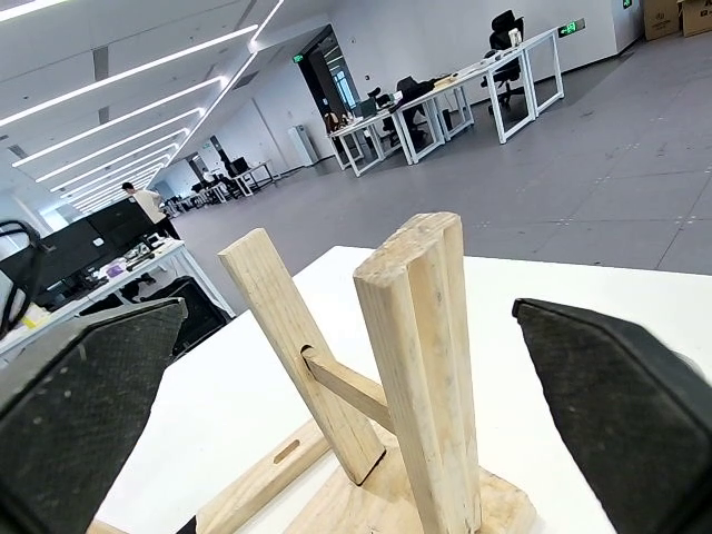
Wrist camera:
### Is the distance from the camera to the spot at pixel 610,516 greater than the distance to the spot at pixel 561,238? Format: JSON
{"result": false}

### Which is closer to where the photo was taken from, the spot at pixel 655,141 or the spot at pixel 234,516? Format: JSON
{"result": "spot at pixel 234,516"}

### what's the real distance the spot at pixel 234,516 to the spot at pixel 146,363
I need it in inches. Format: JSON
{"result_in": 11}

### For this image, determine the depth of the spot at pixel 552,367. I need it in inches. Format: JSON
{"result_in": 3}

